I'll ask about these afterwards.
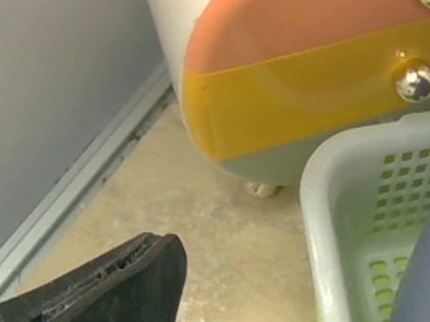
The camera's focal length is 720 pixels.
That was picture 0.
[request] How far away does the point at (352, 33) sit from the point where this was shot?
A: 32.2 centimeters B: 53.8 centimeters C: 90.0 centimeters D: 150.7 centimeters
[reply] A
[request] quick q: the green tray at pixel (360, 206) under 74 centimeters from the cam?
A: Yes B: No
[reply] A
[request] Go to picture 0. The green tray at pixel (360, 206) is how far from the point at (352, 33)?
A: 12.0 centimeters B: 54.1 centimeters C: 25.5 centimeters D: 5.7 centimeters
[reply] A
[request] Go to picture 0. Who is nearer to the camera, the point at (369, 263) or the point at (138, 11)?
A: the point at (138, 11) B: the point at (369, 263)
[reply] B
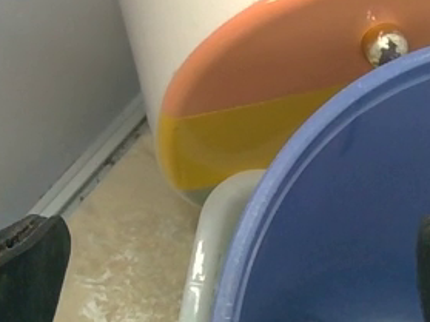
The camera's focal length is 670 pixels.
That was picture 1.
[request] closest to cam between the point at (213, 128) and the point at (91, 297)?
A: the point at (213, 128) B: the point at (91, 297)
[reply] A
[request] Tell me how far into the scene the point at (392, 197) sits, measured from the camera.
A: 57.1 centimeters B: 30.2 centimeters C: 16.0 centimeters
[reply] B
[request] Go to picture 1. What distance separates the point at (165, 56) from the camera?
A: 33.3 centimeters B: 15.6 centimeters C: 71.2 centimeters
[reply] A
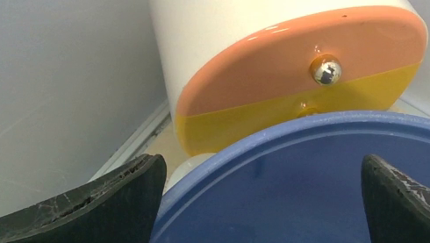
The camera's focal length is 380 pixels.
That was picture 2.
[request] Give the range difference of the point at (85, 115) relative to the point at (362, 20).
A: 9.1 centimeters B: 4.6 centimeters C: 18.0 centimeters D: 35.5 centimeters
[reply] C
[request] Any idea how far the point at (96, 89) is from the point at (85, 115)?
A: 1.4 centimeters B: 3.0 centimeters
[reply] B
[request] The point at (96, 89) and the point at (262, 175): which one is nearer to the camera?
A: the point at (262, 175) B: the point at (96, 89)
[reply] A
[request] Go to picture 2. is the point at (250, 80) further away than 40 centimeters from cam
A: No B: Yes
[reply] A
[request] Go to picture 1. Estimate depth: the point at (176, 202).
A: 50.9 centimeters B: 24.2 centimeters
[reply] A
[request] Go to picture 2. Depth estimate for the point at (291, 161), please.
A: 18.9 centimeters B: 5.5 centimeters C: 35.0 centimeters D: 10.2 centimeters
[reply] A
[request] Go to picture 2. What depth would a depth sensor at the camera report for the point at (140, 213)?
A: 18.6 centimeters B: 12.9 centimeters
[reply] B
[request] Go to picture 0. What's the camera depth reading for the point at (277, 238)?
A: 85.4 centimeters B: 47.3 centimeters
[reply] B
